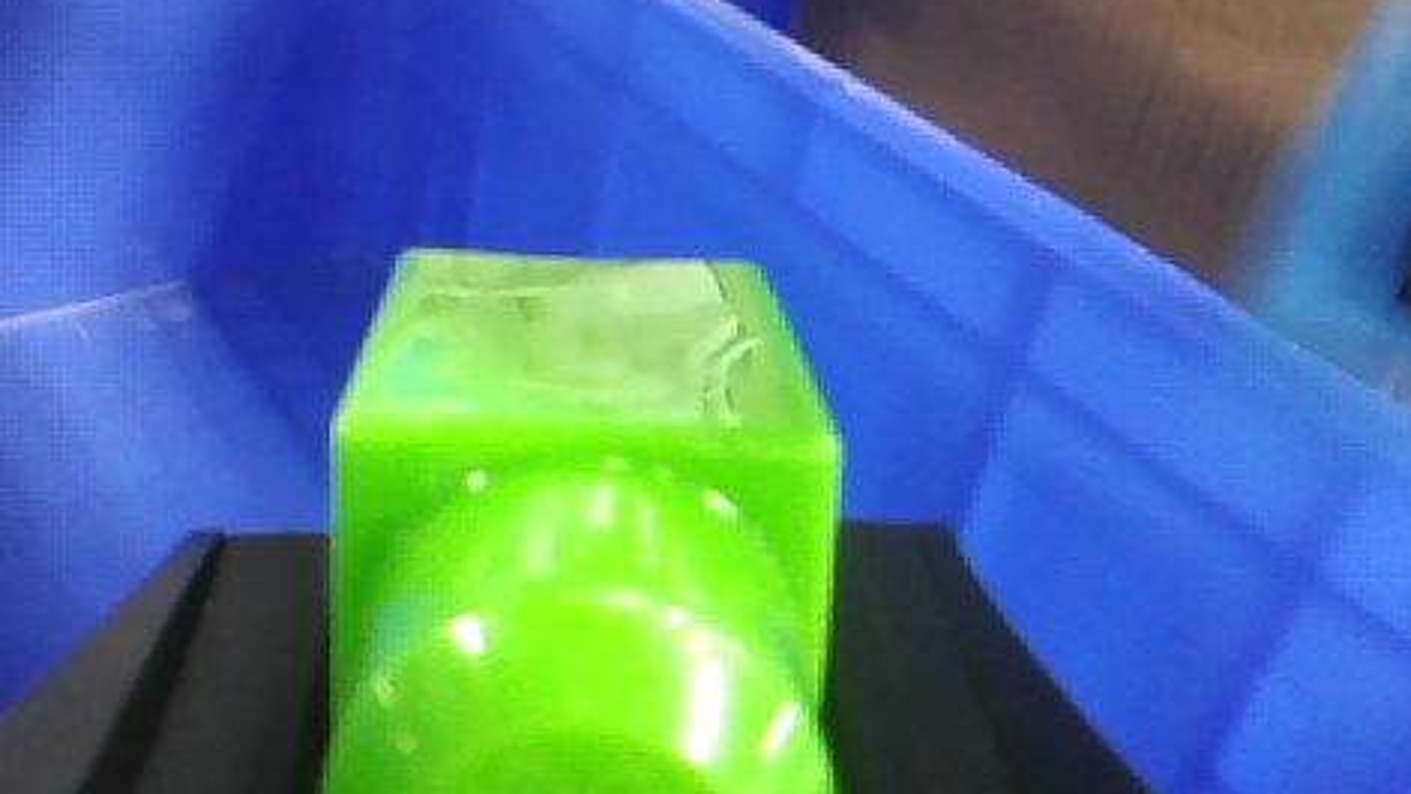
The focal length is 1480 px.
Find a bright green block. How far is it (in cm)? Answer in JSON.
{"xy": [579, 792], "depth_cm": 7.7}
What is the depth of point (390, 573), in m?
0.091
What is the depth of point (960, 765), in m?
0.084
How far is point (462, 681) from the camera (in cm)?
7.9
